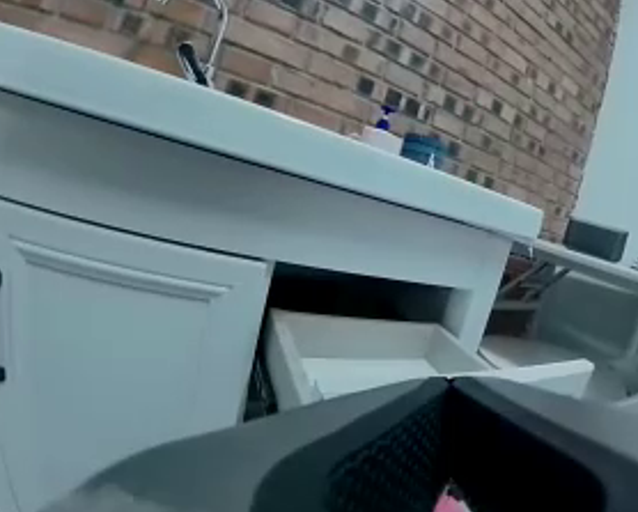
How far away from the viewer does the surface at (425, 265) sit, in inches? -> 17 inches
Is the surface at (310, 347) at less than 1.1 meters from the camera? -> yes
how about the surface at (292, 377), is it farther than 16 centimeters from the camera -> yes
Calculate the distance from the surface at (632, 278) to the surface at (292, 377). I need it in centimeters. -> 59 centimeters
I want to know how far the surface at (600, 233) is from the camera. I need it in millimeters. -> 684 millimeters
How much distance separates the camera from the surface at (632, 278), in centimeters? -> 45 centimeters
